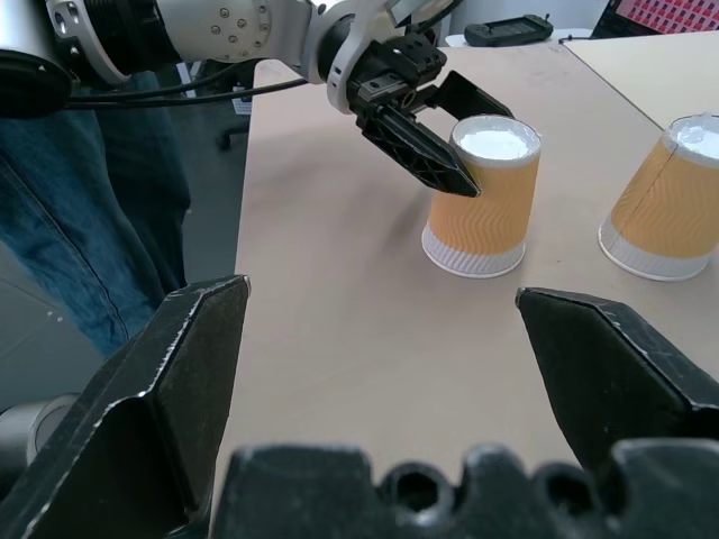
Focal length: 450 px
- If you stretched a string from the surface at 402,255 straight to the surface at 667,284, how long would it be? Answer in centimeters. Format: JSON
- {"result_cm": 17.6}
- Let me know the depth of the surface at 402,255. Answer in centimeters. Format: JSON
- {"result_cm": 31.1}
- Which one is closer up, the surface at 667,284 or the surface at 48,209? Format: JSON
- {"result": "surface at 667,284"}
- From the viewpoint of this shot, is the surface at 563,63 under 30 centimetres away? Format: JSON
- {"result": false}
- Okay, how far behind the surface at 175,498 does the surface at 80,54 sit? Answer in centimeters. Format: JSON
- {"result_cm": 19.8}
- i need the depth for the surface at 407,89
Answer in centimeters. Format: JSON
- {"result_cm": 26.6}
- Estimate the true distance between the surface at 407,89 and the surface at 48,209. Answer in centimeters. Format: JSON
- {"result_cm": 57.1}
